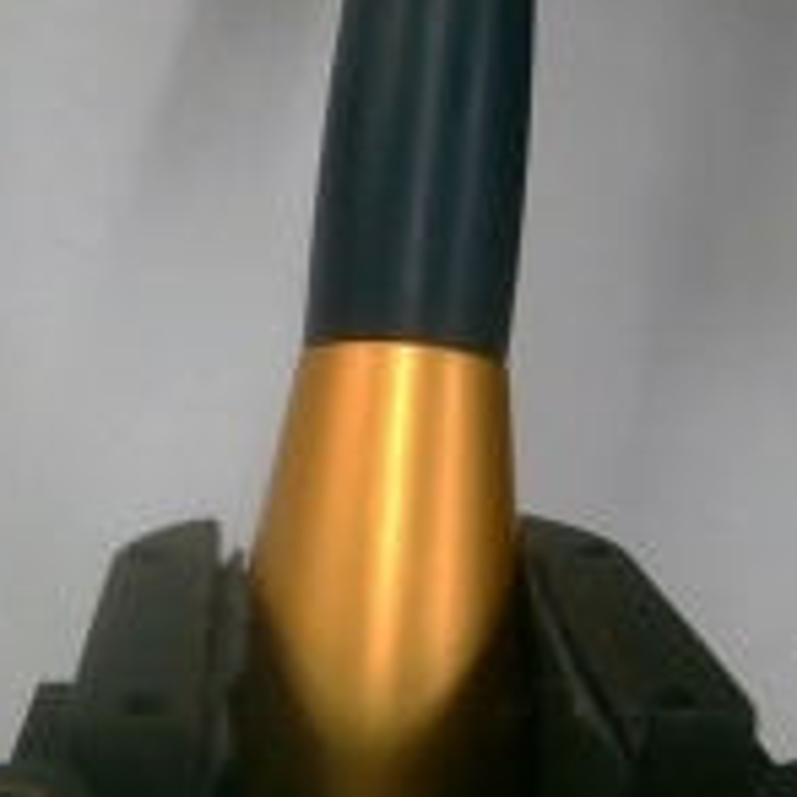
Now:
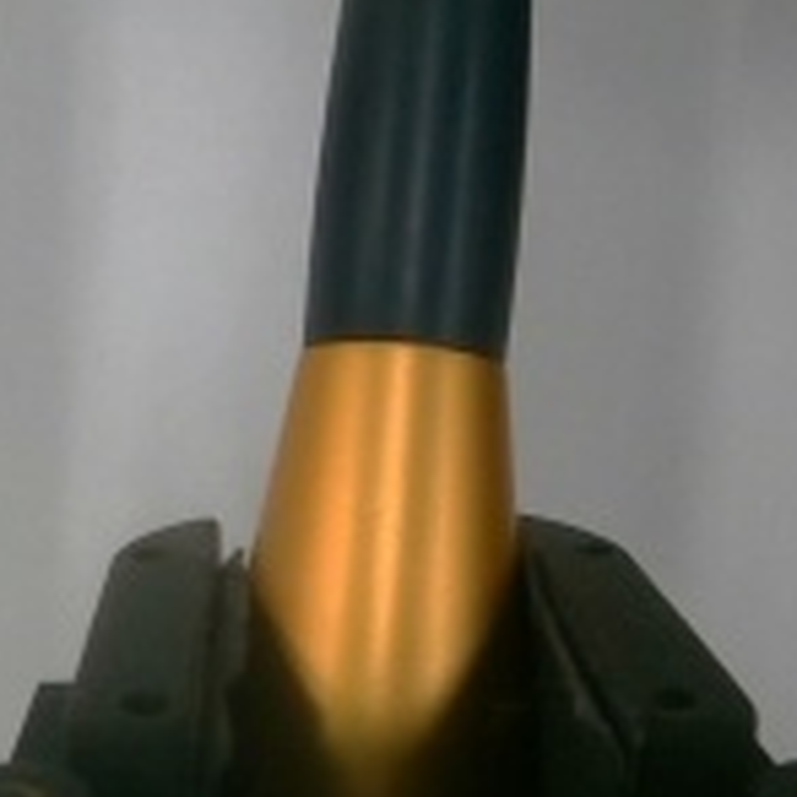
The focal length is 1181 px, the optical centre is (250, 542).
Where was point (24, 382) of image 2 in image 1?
[19, 537]
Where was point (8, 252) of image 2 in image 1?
[17, 428]
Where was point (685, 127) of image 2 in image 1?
[606, 381]
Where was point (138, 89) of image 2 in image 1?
[143, 310]
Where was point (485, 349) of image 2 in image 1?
on the gripper
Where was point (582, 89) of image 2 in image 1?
[518, 344]
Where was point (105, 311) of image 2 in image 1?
[97, 485]
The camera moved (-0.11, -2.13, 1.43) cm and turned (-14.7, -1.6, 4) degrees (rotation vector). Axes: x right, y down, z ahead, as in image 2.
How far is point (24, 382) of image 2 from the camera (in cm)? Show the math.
Match in image 1: (19, 537)
Lens distortion: small
With the camera's turn undone = (19, 537) rotated by (14.7, 1.6, -4) degrees = (36, 244)
Disparity in y = 244 - 382 = -138 px
Pixels from centre = 244 - 542 = -298 px
Depth = (focal length * move down - pixels from centre * move ahead) / disparity = (1181 * (-2.13) - (-298) * 1.43) / (-138) = (-2515.53 - (-426.14)) / (-138) = -2089.39 / (-138) = 15.1 cm
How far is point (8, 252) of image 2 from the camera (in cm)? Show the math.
Match in image 1: (17, 428)
Lens distortion: small
With the camera's turn undone = (17, 428) rotated by (14.7, 1.6, -4) degrees = (20, 126)
Disparity in y = 126 - 252 = -126 px
Pixels from centre = 126 - 542 = -416 px
Depth = (focal length * move down - pixels from centre * move ahead) / disparity = (1181 * (-2.13) - (-416) * 1.43) / (-126) = (-2515.53 - (-594.88)) / (-126) = -1920.65 / (-126) = 15.2 cm
